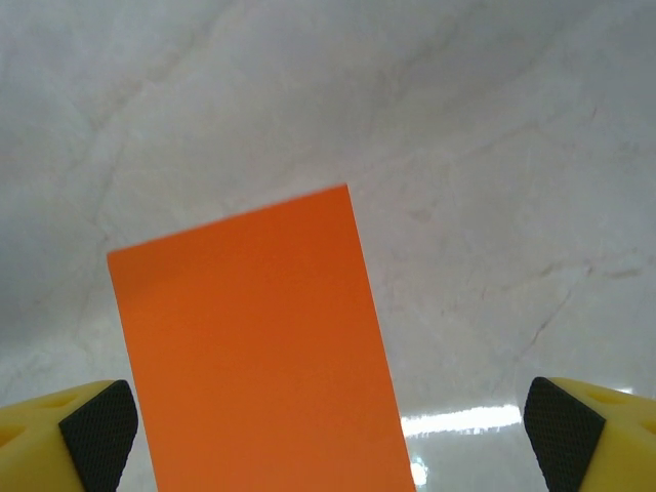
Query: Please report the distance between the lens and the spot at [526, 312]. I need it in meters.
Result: 0.192 meters
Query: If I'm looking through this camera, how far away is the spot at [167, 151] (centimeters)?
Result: 26.7 centimeters
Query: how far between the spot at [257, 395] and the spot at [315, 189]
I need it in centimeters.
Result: 13.3 centimeters
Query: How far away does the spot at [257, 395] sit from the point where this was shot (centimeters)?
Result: 25.2 centimeters
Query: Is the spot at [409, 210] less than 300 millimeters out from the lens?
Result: Yep
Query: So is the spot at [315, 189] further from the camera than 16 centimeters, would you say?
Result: Yep
